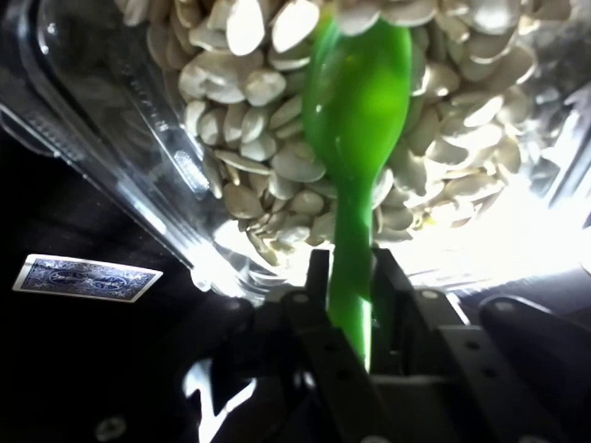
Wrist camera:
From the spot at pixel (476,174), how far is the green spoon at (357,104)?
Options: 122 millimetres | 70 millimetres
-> 70 millimetres
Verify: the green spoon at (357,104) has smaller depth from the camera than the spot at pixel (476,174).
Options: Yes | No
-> Yes
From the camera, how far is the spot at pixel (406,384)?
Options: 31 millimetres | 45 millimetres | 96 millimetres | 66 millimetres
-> 96 millimetres
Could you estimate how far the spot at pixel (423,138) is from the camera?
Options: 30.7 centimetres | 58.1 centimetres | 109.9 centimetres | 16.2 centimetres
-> 16.2 centimetres
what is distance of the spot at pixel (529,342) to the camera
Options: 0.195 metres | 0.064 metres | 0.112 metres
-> 0.112 metres
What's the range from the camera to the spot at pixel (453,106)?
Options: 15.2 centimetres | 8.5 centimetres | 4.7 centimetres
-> 15.2 centimetres
